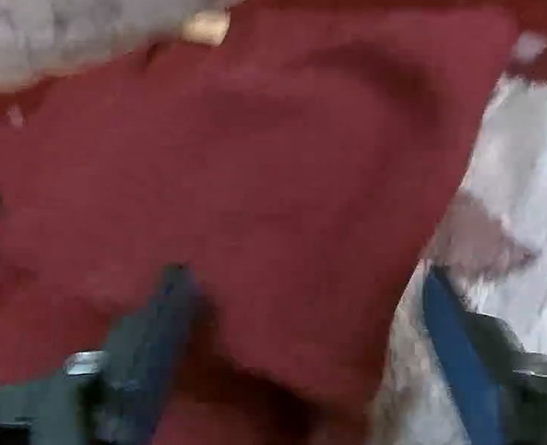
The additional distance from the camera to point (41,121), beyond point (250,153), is 15.7 cm.
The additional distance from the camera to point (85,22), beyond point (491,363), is 30.4 cm.
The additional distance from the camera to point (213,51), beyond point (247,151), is 8.9 cm.
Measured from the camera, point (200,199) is 17.5 cm away.
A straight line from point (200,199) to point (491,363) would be 12.4 cm long.
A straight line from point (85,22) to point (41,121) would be 11.9 cm long.
